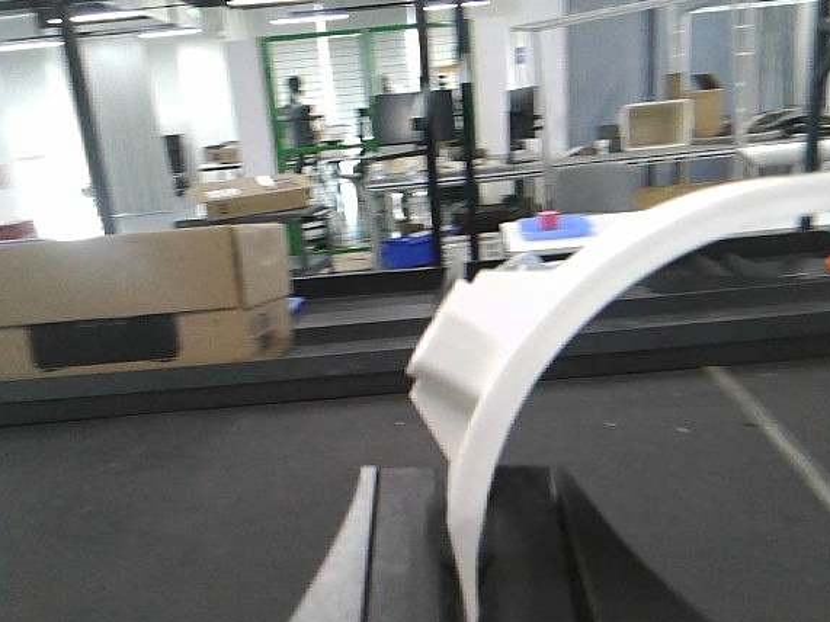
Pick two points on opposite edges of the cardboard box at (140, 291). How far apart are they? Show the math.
True size: about 20.7 cm
Endpoints: (136, 234), (147, 367)
Size in pixels = sqrt((147 - 136)^2 + (367 - 234)^2) = 133 px
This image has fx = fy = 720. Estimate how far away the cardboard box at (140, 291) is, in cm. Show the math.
Depth = focal length * true size / size in pixels = 720 * 20.7 / 133 = 112.1 cm
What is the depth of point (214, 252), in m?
1.077
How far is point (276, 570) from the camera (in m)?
0.731
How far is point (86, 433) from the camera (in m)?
1.089
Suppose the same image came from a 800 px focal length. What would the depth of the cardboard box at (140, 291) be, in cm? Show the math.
Depth = focal length * true size / size in pixels = 800 * 20.7 / 133 = 124.5 cm
